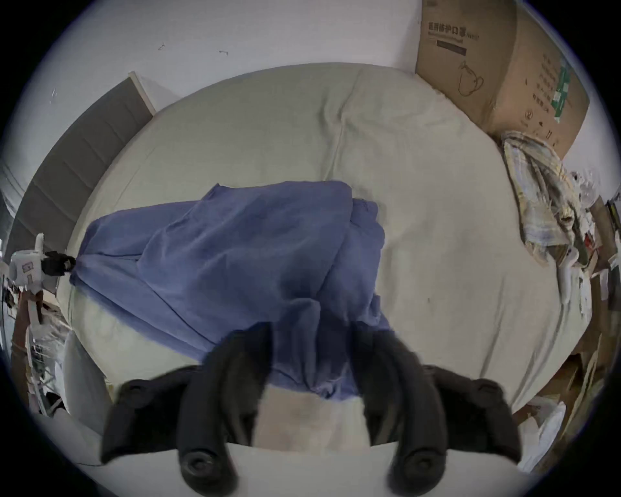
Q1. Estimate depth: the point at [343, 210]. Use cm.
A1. About 21.1 centimeters.

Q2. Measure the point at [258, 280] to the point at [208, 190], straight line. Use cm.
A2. About 14.8 centimeters.

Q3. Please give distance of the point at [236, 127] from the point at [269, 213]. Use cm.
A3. About 23.0 centimeters.

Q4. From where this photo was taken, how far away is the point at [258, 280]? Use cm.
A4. About 18.8 centimeters.

